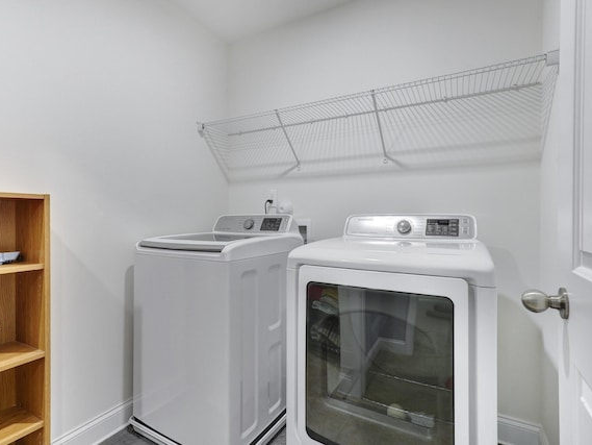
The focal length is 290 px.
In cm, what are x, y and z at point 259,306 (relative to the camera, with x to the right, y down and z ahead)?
(-19, 44, 150)

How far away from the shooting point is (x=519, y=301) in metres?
1.58

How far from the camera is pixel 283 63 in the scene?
7.59 ft

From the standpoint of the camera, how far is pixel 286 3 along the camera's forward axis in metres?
2.09

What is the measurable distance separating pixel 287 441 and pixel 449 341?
0.82 m

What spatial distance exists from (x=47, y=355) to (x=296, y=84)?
220 centimetres

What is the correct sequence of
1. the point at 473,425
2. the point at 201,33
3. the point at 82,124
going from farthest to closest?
the point at 201,33
the point at 82,124
the point at 473,425

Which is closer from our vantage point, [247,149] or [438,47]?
[438,47]

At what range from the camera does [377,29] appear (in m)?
1.96

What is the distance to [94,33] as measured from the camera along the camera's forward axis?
63.2 inches

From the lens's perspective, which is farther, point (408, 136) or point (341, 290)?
point (408, 136)

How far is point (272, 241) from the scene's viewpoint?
1.58 m

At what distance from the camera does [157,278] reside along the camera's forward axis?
1534 millimetres

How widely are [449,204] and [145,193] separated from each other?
191 cm

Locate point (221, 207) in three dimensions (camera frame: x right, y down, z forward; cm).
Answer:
(-65, -13, 249)

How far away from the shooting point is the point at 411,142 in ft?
6.12

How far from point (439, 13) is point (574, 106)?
1563 mm

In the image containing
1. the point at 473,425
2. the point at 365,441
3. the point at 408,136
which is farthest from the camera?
the point at 408,136

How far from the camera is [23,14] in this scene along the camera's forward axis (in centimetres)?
133

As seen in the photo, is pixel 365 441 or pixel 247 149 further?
pixel 247 149

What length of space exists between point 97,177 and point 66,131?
0.86ft

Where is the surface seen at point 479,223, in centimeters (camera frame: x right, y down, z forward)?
(105, 1, 167)

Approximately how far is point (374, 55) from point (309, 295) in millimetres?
1696
